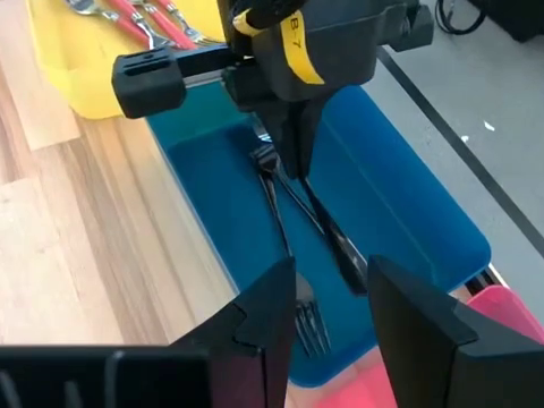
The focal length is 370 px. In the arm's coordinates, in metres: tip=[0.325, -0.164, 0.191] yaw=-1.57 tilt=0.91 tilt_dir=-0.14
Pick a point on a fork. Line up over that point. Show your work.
Fork: at (312, 333)
Where the gripper would land: (269, 363)
Error right in the picture ≈ 0.032 m
Error up in the picture ≈ 0.022 m
Picture right, in the arm's axes = (cos(yaw), sin(yaw)) = (cos(-1.57), sin(-1.57)) = (0.001, -1.000)
Picture up, in the arm's axes = (-sin(yaw), cos(yaw)) = (1.000, 0.001)
Move = error right × picture right + error up × picture up = 0.032 × (0.001, -1.000) + 0.022 × (1.000, 0.001) = (0.022, -0.032) m
Goal = tip + move = (0.325, -0.164) + (0.022, -0.032) = (0.347, -0.196) m
Distance to move = √(0.022² + (-0.032)²) = 0.039 m
Lined up before the move (within 0.02 m)? 0.039 ≥ 0.02, so no
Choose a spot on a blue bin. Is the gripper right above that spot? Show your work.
Blue bin: at (400, 217)
Where the gripper would land: (269, 363)
Error right in the picture ≈ 0.119 m
Error up in the picture ≈ 0.132 m
Picture right, in the arm's axes = (cos(yaw), sin(yaw)) = (cos(-1.57), sin(-1.57)) = (0.001, -1.000)
Picture up, in the arm's axes = (-sin(yaw), cos(yaw)) = (1.000, 0.001)
Move = error right × picture right + error up × picture up = 0.119 × (0.001, -1.000) + 0.132 × (1.000, 0.001) = (0.132, -0.119) m
Goal = tip + move = (0.325, -0.164) + (0.132, -0.119) = (0.457, -0.283) m
Distance to move = √(0.132² + (-0.119)²) = 0.178 m
Lined up (within 0.02 m)? 0.178 ≥ 0.02, so no
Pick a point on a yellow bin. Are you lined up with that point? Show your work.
Yellow bin: at (81, 43)
Where the gripper would land: (269, 363)
Error right in the picture ≈ -0.215 m
Error up in the picture ≈ 0.303 m
Picture right, in the arm's axes = (cos(yaw), sin(yaw)) = (cos(-1.57), sin(-1.57)) = (0.001, -1.000)
Picture up, in the arm's axes = (-sin(yaw), cos(yaw)) = (1.000, 0.001)
Move = error right × picture right + error up × picture up = -0.215 × (0.001, -1.000) + 0.303 × (1.000, 0.001) = (0.303, 0.215) m
Goal = tip + move = (0.325, -0.164) + (0.303, 0.215) = (0.628, 0.051) m
Distance to move = √(0.303² + 0.215²) = 0.372 m
Lined up (within 0.02 m)? 0.372 ≥ 0.02, so no
